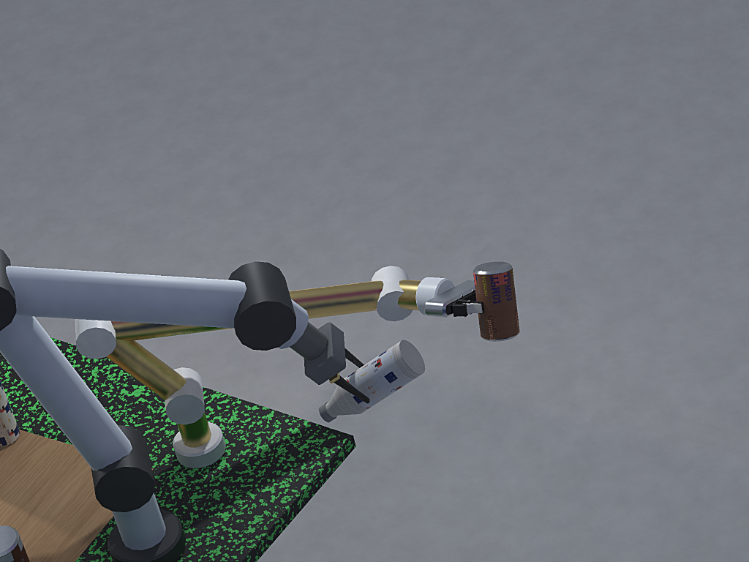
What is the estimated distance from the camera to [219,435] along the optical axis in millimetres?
4250

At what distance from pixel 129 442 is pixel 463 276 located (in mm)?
1793

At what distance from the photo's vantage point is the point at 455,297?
4.167 meters

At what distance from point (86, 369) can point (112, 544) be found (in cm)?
51.0

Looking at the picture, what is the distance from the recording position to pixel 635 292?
18.037ft

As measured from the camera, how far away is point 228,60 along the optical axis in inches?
257.45

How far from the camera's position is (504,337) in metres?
4.141

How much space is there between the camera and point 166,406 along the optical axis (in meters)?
4.161

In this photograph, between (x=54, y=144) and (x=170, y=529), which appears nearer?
(x=170, y=529)

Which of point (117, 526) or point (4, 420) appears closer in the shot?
point (117, 526)

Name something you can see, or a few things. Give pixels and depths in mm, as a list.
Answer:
- bottle (376, 380): 3959 mm

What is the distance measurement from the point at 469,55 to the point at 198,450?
7.698 ft

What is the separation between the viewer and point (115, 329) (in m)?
4.076

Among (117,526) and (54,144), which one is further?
(54,144)

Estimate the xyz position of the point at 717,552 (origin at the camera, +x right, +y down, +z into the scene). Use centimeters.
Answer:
(66.9, 52.8, 484.7)

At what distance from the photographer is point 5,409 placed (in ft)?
14.263

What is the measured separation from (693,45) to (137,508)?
8.756 ft

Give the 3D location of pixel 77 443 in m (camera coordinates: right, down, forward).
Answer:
(-0.467, 0.256, 3.918)
